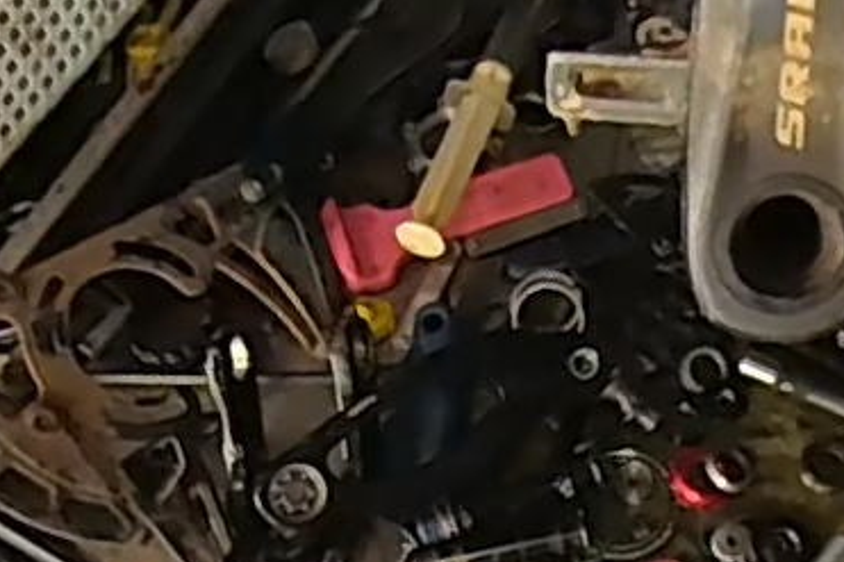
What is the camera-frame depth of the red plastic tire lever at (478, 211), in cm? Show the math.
Edge pixels: (328, 248), (573, 195)
Real size across the view ≈ 12.2 cm
Size in pixels = √((573 - 328)² + (248 - 195)²) = 251 px
Focal length ≈ 1280 px
Distance from the camera = focal length × real size / size in pixels = 1280 × 12.2 / 251 = 62.2 cm
